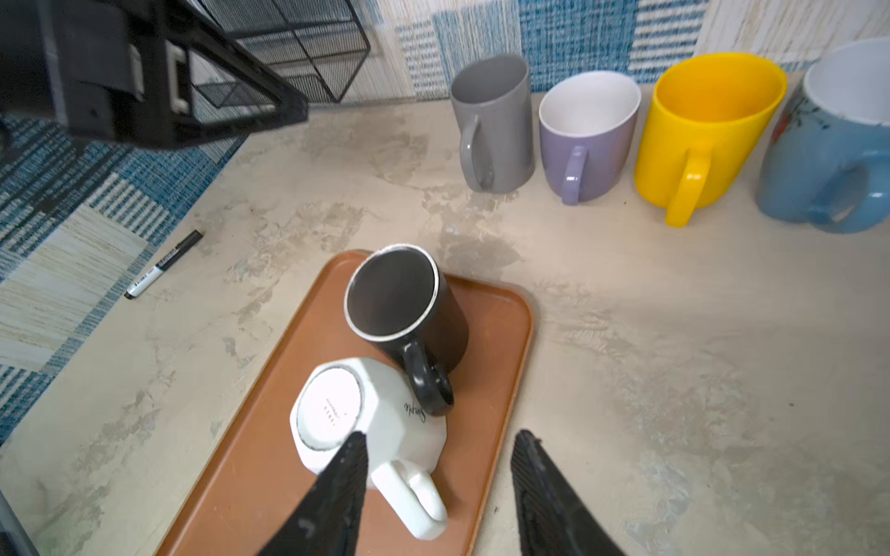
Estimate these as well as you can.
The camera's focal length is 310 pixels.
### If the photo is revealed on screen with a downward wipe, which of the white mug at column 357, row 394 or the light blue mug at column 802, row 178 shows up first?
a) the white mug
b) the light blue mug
b)

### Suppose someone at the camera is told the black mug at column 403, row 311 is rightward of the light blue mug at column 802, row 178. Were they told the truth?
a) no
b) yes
a)

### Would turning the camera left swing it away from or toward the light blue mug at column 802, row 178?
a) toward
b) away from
b)

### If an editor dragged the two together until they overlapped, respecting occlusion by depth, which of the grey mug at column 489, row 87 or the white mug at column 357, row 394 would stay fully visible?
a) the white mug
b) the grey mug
a)

